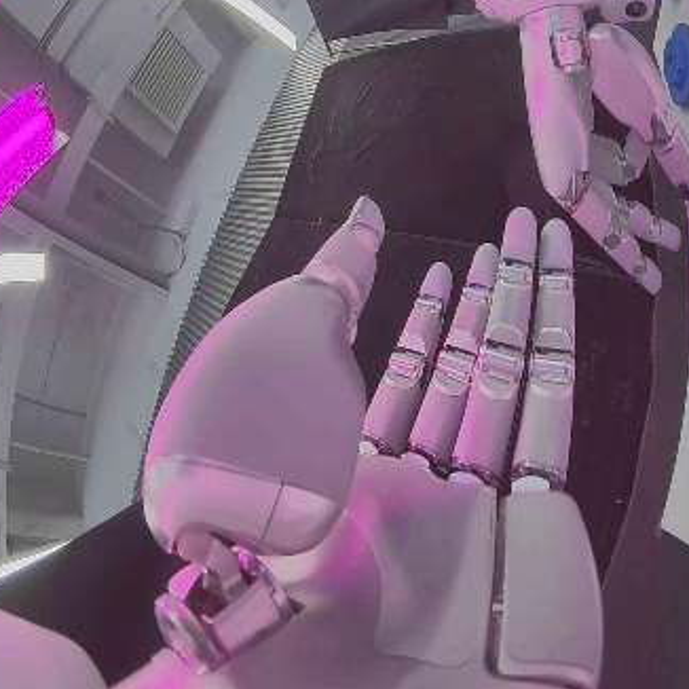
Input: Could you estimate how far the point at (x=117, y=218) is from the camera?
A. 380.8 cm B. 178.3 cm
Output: B
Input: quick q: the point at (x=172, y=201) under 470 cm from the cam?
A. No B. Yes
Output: B
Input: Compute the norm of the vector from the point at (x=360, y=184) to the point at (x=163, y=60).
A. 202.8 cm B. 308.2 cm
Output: A
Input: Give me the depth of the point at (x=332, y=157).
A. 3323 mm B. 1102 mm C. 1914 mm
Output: B
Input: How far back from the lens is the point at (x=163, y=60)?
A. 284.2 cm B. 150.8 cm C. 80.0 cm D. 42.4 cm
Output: B
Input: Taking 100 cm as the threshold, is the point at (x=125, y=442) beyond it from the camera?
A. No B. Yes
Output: B
